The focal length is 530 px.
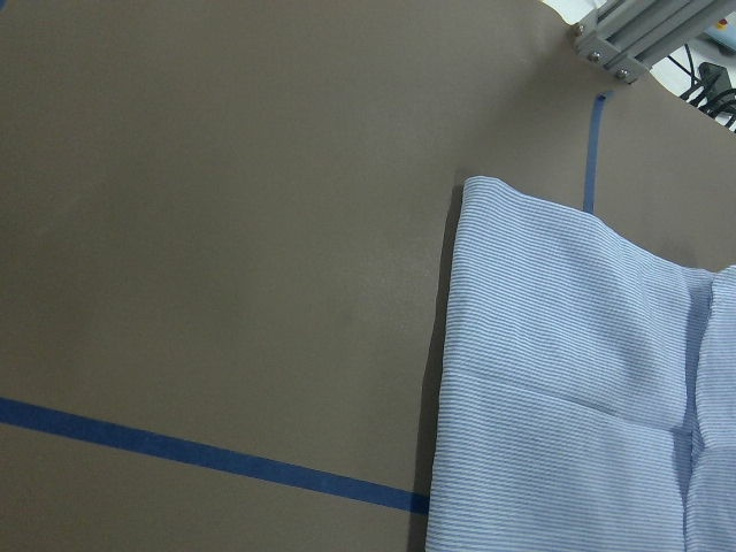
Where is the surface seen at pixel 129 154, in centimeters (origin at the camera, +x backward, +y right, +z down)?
(-27.8, -12.4, -6.5)

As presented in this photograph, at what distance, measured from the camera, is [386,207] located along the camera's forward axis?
33.7 centimetres

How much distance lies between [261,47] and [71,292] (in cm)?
18.3

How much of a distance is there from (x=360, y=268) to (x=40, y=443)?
180 mm

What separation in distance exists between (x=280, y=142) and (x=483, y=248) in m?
0.146

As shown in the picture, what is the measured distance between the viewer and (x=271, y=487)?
0.266m

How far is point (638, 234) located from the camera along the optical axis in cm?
43.2

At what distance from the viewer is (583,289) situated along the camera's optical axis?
1.223 ft

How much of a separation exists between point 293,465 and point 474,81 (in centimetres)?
29.7

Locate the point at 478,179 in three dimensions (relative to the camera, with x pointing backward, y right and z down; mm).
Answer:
(-359, 74, -67)

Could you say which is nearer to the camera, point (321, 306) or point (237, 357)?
point (237, 357)

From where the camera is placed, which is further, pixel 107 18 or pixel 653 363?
pixel 653 363

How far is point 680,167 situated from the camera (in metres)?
0.480

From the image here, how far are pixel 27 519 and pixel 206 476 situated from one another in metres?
0.074

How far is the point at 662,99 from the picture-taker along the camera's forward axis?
1.623 feet

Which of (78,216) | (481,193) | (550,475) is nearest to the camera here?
(78,216)

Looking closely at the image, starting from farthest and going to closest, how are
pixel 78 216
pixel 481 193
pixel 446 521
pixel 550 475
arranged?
1. pixel 481 193
2. pixel 550 475
3. pixel 446 521
4. pixel 78 216

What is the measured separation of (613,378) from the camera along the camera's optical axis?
36.7 cm

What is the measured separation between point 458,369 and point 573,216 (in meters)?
0.147

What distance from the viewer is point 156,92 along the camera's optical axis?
293mm

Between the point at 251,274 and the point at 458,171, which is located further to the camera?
the point at 458,171

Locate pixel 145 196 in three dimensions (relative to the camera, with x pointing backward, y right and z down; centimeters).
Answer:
(-27.6, -11.5, -4.3)

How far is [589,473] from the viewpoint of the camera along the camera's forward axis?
34.0 cm
